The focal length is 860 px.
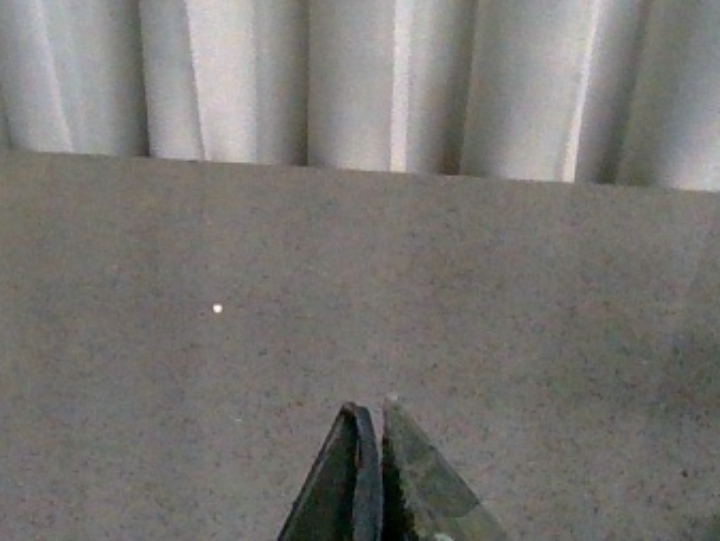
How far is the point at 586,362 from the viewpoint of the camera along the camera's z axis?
51.2 cm

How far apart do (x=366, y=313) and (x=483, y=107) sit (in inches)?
9.00

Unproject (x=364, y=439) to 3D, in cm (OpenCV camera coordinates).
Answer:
(0.0, 1.8, 9.1)

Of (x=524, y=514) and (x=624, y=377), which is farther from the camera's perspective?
(x=624, y=377)

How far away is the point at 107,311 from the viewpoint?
1.745 ft

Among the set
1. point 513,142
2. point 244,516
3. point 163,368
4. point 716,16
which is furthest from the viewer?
point 513,142

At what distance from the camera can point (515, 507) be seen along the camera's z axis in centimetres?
41.2

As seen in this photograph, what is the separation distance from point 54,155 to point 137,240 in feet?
0.533

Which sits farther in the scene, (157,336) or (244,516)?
(157,336)

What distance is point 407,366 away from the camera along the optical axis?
499 mm

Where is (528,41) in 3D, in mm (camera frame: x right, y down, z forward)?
(124, -169, 638)

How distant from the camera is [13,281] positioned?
555 millimetres

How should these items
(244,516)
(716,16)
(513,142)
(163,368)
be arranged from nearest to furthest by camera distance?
(244,516)
(163,368)
(716,16)
(513,142)

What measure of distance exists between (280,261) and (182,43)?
7.00 inches

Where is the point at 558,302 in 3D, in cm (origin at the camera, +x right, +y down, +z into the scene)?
(12.8, 2.0, 56.5)

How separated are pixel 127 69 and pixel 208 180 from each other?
10.9cm

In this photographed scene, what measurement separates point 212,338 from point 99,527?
14.9 cm

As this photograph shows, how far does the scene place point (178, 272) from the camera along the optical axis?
22.59 inches

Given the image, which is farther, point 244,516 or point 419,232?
point 419,232

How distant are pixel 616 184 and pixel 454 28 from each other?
0.197 metres

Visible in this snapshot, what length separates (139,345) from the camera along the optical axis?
1.651ft

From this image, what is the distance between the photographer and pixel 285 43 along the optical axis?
656mm

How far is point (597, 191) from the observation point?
2.337ft
